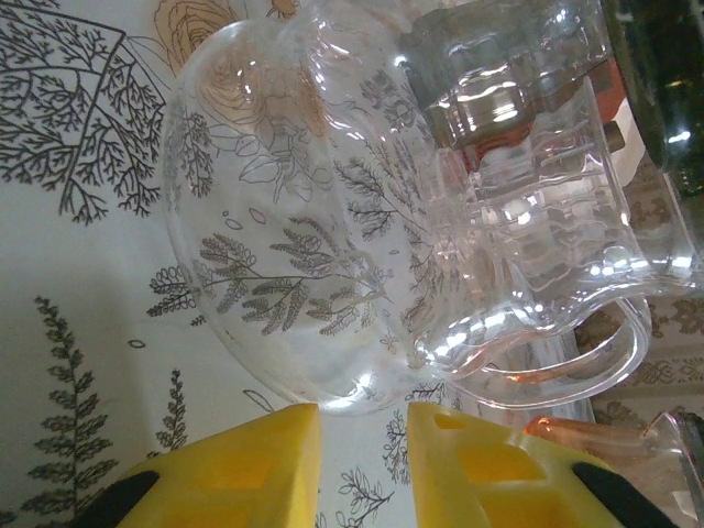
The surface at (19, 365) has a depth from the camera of 0.066 m.
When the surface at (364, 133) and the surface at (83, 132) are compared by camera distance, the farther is the surface at (364, 133).
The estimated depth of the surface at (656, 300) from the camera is 0.603 m.
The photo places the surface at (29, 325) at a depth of 0.069 m.
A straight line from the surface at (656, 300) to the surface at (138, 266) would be 0.700 m long.
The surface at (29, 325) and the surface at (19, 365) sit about 0.006 m from each other.
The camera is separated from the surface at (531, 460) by 0.067 m.
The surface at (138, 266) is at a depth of 0.087 m.
